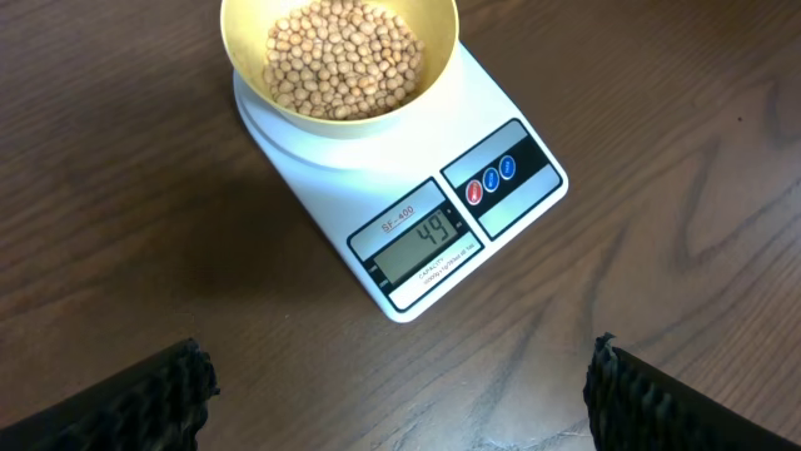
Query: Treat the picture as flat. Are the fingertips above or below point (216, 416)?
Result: The fingertips appear above point (216, 416) in the picture.
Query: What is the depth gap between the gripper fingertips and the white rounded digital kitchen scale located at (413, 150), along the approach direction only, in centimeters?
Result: 17.5 centimeters or so.
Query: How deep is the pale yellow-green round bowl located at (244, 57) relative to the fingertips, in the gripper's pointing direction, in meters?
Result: 0.148 meters or so.
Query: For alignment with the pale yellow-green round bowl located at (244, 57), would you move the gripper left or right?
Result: Left, I think.
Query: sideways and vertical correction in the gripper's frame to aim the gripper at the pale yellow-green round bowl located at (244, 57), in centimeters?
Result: It's 8.0 centimeters to the left and 5.9 centimeters up.
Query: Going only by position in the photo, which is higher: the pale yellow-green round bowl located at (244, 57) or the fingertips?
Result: In the photo, the pale yellow-green round bowl located at (244, 57) appears higher than the fingertips.
